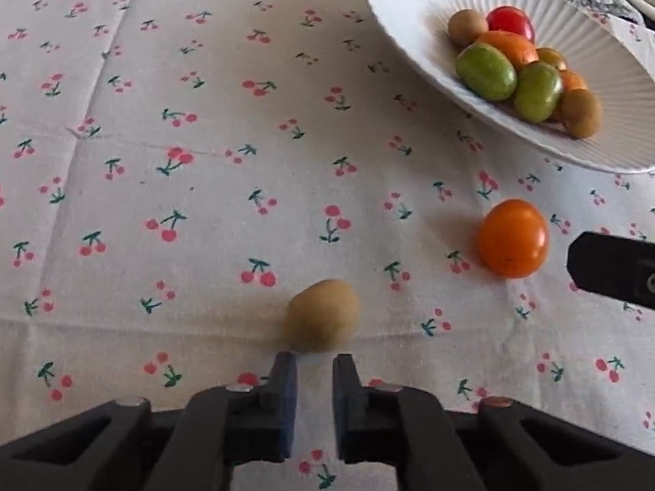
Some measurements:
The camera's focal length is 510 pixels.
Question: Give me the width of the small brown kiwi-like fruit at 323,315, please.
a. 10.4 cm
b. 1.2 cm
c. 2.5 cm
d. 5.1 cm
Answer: c.

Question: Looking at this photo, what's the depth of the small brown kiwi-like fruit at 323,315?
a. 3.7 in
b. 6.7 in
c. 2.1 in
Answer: b.

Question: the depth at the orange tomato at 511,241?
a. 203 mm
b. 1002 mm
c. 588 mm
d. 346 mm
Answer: a.

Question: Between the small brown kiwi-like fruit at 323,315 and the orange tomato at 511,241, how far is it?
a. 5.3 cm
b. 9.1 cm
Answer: b.

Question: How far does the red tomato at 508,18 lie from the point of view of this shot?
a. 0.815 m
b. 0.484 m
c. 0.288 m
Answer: c.

